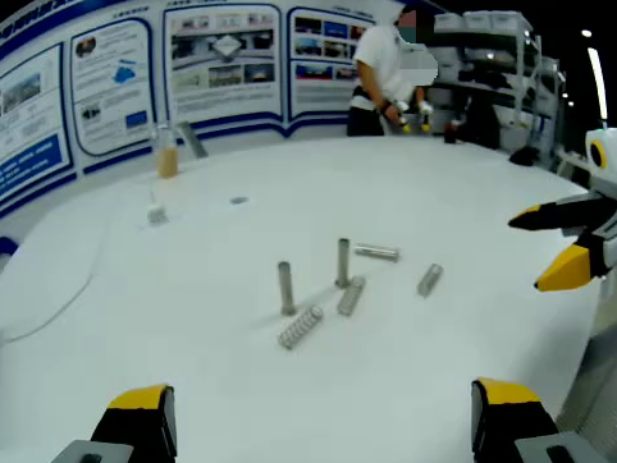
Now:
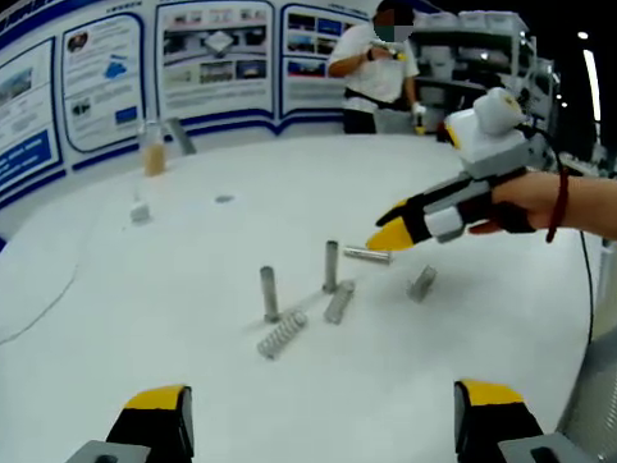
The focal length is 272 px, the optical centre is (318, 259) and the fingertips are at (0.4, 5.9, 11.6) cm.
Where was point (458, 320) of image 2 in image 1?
[465, 314]
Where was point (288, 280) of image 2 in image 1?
[304, 275]
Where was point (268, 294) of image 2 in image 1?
[284, 288]
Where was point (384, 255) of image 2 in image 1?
[392, 252]
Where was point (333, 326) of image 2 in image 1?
[346, 319]
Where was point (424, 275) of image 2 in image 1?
[430, 272]
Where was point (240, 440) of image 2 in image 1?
[257, 428]
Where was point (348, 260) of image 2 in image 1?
[359, 257]
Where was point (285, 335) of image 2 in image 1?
[302, 328]
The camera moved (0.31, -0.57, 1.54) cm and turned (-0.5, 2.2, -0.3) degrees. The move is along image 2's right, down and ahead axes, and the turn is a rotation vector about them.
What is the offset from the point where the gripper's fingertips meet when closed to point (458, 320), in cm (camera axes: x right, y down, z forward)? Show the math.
Match in image 1: (465, 314)
Lens distortion: too large to triangulate
Depth ≈ 25.0 cm
Right of the camera ≈ 14.6 cm
Down from the camera ≈ 6.3 cm
From the fingertips = (right, down, depth) − fingertips = (14.6, 6.3, 25.0) − (0.4, 5.9, 11.6) = (14.2, 0.4, 13.4) cm
Would the fingertips close on that exact spot? no
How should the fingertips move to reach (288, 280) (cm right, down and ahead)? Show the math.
Match in image 1: (304, 275)
Lens distortion: small
With the camera's turn undone = (304, 275) rotated by (0.5, -2.2, 0.3) degrees = (293, 273)
Shift in y = 273 − 280 = -7 px, too small to triangulate
Depth ≈ 30.4 cm
Right of the camera = (x − centre x) × depth / focal length = (288 − 318) × 30.4 / 272 = -3.4 cm
Down from the camera = (y − centre y) × depth / focal length = (280 − 259) × 30.4 / 272 = 2.3 cm
From the fingertips = (right, down, depth) − fingertips = (-3.4, 2.3, 30.4) − (0.4, 5.9, 11.6) = (-3.8, -3.6, 18.8) cm
Would the fingertips close on that exact spot? no
